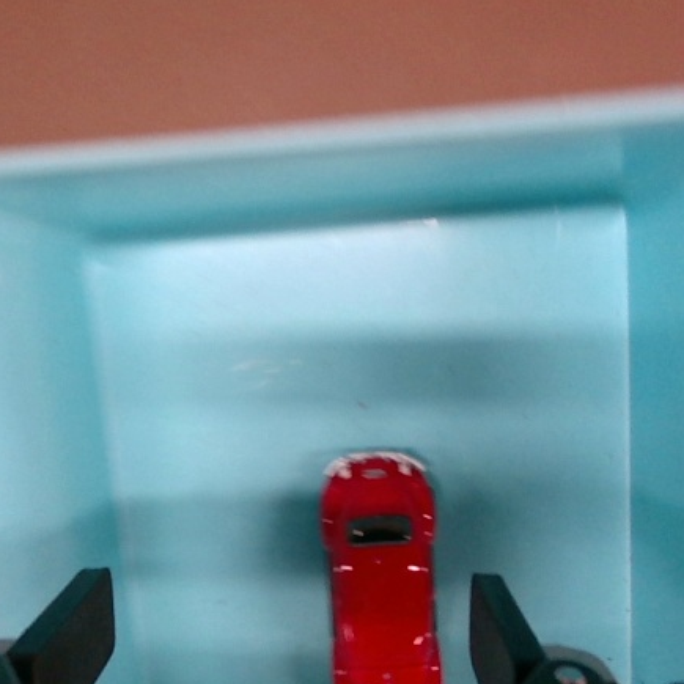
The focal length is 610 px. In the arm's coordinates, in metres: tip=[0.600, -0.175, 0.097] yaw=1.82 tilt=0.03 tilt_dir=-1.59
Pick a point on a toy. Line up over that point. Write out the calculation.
Toy: at (376, 497)
Going straight down, the gripper lands at: (317, 484)
Offset right in the picture ≈ 0.025 m
Offset up in the picture ≈ 0.003 m
Picture right, in the arm's axes = (cos(yaw), sin(yaw)) = (cos(1.82), sin(1.82)) = (-0.247, 0.969)
Picture up, in the arm's axes = (-sin(yaw), cos(yaw)) = (-0.969, -0.247)
Move = offset right × picture right + offset up × picture up = 0.025 × (-0.247, 0.969) + 0.003 × (-0.969, -0.247) = (-0.009, 0.023) m
New position = tip + move = (0.600, -0.175) + (-0.009, 0.023) = (0.591, -0.152) m
Distance to move = √((-0.009)² + 0.023²) = 0.025 m
Lined up before the move (within 0.02 m)? 0.025 ≥ 0.02, so no
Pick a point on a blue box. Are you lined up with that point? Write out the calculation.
Blue box: at (565, 301)
Going straight down, the gripper lands at: (317, 484)
Offset right in the picture ≈ 0.101 m
Offset up in the picture ≈ 0.076 m
Picture right, in the arm's axes = (cos(yaw), sin(yaw)) = (cos(1.82), sin(1.82)) = (-0.247, 0.969)
Picture up, in the arm's axes = (-sin(yaw), cos(yaw)) = (-0.969, -0.247)
Move = offset right × picture right + offset up × picture up = 0.101 × (-0.247, 0.969) + 0.076 × (-0.969, -0.247) = (-0.099, 0.079) m
New position = tip + move = (0.600, -0.175) + (-0.099, 0.079) = (0.501, -0.096) m
Distance to move = √((-0.099)² + 0.079²) = 0.127 m
Lined up (within 0.02 m)? 0.127 ≥ 0.02, so no
